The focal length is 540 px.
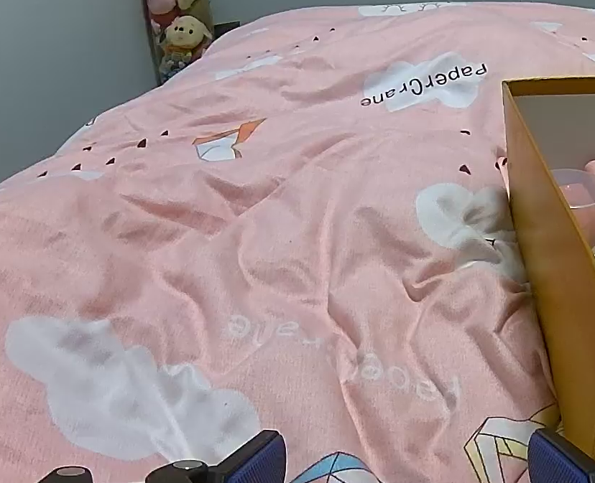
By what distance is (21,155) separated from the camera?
145.1 centimetres

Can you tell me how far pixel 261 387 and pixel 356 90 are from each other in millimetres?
510

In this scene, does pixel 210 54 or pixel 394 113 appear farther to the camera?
pixel 210 54

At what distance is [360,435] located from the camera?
0.275m

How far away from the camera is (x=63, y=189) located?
0.366 m

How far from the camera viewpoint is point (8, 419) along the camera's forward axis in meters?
0.211

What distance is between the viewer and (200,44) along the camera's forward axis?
2.109 metres

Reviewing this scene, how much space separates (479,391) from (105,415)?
20.6cm

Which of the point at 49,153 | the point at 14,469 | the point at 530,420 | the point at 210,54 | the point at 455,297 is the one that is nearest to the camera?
the point at 14,469

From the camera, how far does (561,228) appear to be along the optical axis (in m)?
0.219

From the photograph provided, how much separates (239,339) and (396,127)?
1.209ft

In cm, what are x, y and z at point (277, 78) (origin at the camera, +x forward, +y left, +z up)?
(73.7, 3.4, 23.0)

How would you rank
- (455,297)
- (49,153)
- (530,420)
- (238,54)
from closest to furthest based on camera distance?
1. (530,420)
2. (455,297)
3. (238,54)
4. (49,153)

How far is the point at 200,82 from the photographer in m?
0.804

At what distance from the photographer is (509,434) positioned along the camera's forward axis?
0.835ft

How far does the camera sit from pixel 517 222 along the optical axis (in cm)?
36.6

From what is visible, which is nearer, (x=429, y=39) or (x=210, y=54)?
(x=429, y=39)

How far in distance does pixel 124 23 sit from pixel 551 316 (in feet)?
6.787

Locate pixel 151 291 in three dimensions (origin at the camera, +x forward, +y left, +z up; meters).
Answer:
(0.349, 0.098, -0.031)

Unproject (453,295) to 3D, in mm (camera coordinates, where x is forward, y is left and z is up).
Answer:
(328, -98, -33)

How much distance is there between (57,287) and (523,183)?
29.5cm

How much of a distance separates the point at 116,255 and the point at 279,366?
0.465ft

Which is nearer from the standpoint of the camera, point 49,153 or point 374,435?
point 374,435
